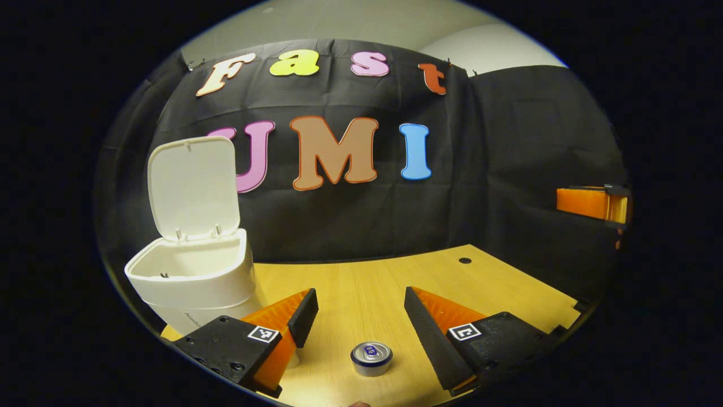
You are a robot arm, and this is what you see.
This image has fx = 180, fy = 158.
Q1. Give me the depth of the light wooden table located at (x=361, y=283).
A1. About 19.6 inches

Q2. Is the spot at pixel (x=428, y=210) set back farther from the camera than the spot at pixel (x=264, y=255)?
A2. Yes

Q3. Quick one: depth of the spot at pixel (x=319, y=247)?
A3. About 26.3 inches

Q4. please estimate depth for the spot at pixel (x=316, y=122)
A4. About 22.8 inches

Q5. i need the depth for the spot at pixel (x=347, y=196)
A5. About 25.8 inches

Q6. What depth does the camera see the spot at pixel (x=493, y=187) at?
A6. About 25.8 inches

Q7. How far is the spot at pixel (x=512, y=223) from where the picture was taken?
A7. About 22.5 inches

